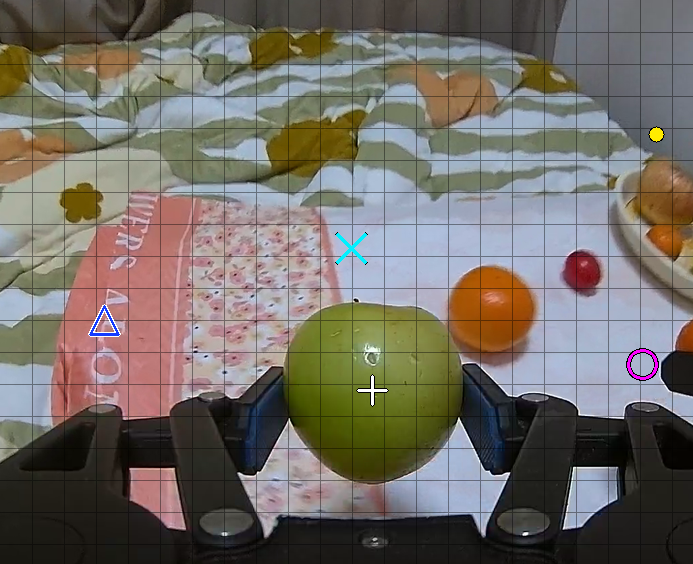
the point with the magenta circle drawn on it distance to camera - 0.323 metres
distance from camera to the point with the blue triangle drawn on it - 0.310 metres
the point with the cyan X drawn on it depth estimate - 0.390 metres
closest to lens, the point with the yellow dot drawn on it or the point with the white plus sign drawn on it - The point with the white plus sign drawn on it
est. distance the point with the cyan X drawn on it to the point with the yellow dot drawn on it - 1.043 metres
